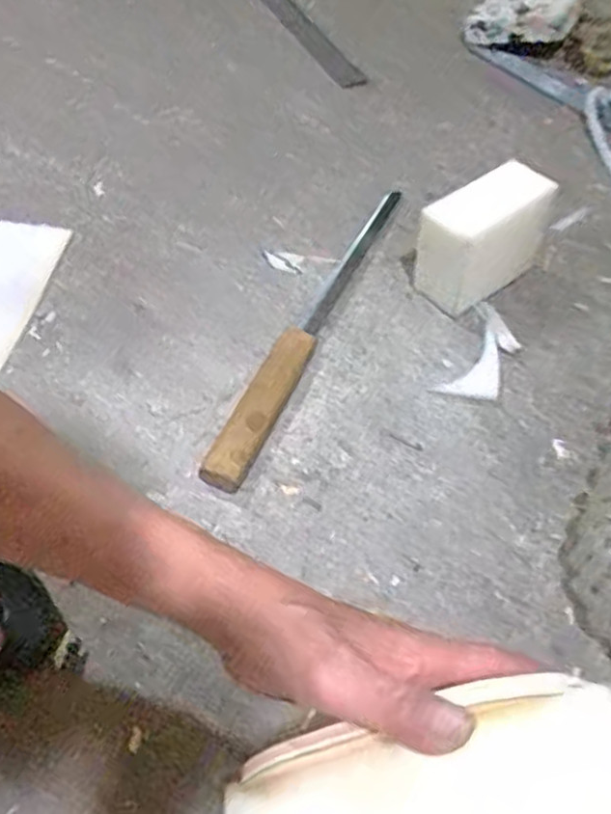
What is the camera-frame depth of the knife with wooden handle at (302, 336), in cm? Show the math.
Edges: (389, 192), (216, 488)
Real size across the line of sight ≈ 30.6 cm
Size in pixels = √((389 − 216)² + (488 − 192)²) = 343 px
Focal length ≈ 710 px
Depth = focal length × real size / size in pixels = 710 × 30.6 / 343 = 63.3 cm
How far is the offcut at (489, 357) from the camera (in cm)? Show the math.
Edges: (491, 304), (444, 395)
Real size across the line of sight ≈ 8.7 cm
Size in pixels = √((491 − 444)² + (395 − 304)²) = 102 px
Depth = focal length × real size / size in pixels = 710 × 8.7 / 102 = 60.6 cm
